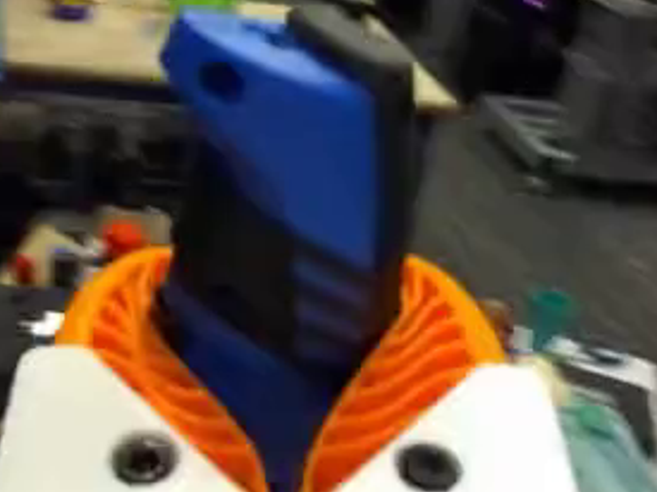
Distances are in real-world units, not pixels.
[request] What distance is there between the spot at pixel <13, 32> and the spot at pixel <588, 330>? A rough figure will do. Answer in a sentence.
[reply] The actual distance between the spot at pixel <13, 32> and the spot at pixel <588, 330> is close to 2.2 m.
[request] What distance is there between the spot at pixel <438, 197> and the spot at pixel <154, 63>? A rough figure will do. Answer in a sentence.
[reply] The actual distance between the spot at pixel <438, 197> and the spot at pixel <154, 63> is close to 1.9 m.
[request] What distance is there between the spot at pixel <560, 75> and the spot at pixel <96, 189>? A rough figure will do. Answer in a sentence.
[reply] The actual distance between the spot at pixel <560, 75> and the spot at pixel <96, 189> is close to 3.6 m.
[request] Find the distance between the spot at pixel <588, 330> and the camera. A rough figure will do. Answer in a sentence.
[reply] The range from the camera to the spot at pixel <588, 330> is 3.2 m.
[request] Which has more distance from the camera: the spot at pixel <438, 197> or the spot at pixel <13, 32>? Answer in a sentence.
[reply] Of the spot at pixel <13, 32> and the spot at pixel <438, 197>, the one with the larger depth is the spot at pixel <438, 197>.
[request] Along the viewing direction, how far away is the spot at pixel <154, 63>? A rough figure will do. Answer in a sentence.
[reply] The spot at pixel <154, 63> has a depth from the camera of 2.4 m.
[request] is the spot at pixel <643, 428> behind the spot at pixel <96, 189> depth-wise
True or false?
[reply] False.
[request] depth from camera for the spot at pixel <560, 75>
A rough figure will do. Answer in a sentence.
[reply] Measured from the camera, the spot at pixel <560, 75> is 5.6 m away.
